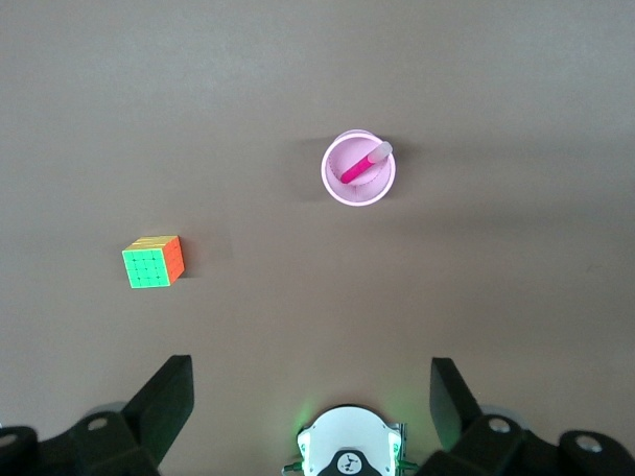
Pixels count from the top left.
Q1. How far forward until the jaws are level with the pink cup at (326, 173)?
A1. In the gripper's forward direction, the gap from the tips to the pink cup at (326, 173) measures 0.349m.

Q2. How far forward until the jaws are level with the pink marker at (363, 165)?
A2. In the gripper's forward direction, the gap from the tips to the pink marker at (363, 165) measures 0.371m.

Q3. Where do I need to move, side to side and up and down, to be pointing at the pink marker at (363, 165)?
A3. In its own frame, the gripper should go toward the pink marker at (363, 165) by 0.044m to the right and 0.113m up.

Q4. by how far is the pink cup at (326, 173) above or below the gripper axis in the wrist cam image
A4. For the arm to point straight at the pink cup at (326, 173), its up/down shift in the gripper's own frame is 0.102m up.

